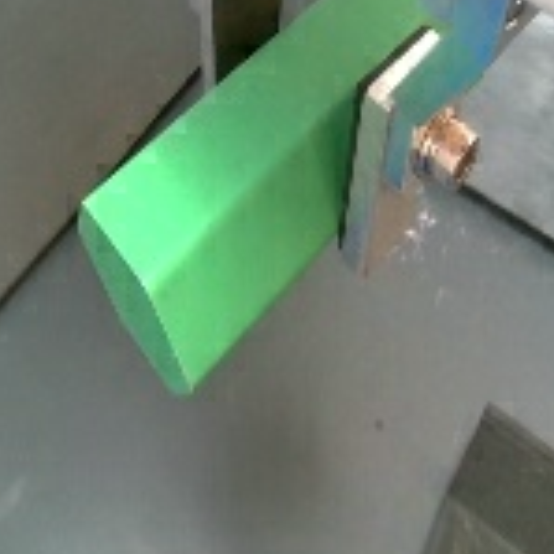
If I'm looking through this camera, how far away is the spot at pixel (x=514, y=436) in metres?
0.275 meters
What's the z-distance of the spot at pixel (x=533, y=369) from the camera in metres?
0.331 meters
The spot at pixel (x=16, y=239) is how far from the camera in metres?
0.333 meters
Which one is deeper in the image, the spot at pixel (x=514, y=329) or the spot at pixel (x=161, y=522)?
The spot at pixel (x=514, y=329)
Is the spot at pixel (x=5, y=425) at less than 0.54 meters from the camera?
Yes
